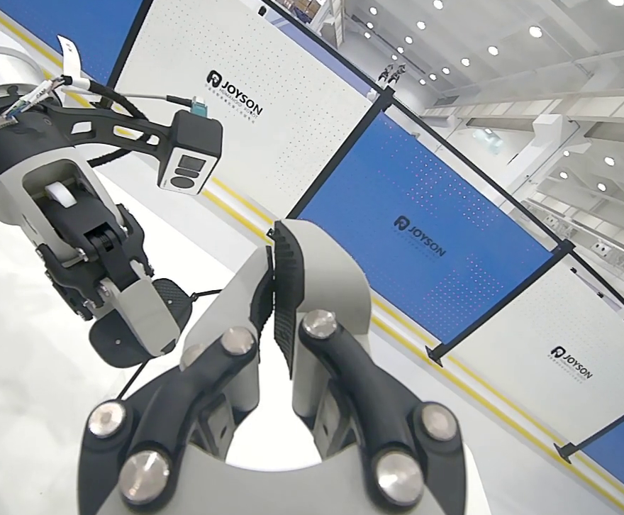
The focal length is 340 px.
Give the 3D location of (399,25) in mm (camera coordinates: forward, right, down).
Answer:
(6017, 1602, -4187)

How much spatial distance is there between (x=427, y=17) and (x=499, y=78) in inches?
66.76

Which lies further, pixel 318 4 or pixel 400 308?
pixel 318 4

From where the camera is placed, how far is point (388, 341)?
2.157 metres

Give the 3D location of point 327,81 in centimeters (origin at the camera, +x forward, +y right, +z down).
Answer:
(153.2, 6.5, -79.3)

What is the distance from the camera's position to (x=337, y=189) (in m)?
1.694

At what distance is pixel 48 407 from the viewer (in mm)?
284

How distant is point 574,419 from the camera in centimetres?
238.2

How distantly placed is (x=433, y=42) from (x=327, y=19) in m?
1.977

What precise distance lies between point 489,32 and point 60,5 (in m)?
5.882

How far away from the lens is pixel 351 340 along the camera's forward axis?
0.084m

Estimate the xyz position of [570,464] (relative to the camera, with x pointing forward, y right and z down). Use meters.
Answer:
(2.688, 1.887, 1.520)

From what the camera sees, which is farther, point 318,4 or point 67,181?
point 318,4

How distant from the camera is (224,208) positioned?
74.97 inches

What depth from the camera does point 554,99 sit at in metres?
5.043

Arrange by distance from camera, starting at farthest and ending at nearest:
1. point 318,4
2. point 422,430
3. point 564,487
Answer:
point 318,4 → point 564,487 → point 422,430

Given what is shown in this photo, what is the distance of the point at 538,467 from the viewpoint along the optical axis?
7.671 ft

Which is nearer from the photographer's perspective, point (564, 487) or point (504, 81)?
point (564, 487)

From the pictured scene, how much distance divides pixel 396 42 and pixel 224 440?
7.429 meters

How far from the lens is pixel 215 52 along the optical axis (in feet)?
5.051

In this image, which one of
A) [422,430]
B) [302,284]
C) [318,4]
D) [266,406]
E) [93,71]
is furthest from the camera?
[318,4]

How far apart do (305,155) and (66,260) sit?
1.631 m

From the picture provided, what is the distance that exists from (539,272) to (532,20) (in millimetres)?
4518
